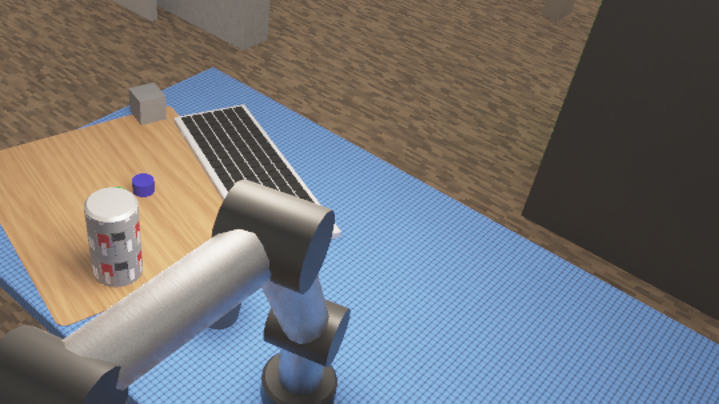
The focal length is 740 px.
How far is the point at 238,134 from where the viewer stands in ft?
3.99

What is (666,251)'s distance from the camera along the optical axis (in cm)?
207.4

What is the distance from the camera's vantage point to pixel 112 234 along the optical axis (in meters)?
0.88

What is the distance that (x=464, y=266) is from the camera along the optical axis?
3.518 ft

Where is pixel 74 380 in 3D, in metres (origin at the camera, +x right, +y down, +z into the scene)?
(-0.173, 0.109, 0.431)

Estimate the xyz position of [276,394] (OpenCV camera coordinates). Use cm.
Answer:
(-9.2, 21.4, 81.1)

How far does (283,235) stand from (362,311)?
47.6 cm

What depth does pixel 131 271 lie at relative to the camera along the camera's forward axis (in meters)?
0.93

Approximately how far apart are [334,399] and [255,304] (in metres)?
0.18

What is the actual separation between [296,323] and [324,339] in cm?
7.1

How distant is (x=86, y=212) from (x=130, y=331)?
0.45 m

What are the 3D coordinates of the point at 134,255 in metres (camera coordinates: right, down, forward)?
(-0.287, 0.068, 0.919)

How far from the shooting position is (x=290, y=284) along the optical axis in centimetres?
53.0

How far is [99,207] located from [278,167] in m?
0.35

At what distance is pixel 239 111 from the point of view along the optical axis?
1269 millimetres

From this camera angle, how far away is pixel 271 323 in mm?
753

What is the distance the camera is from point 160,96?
3.996 ft
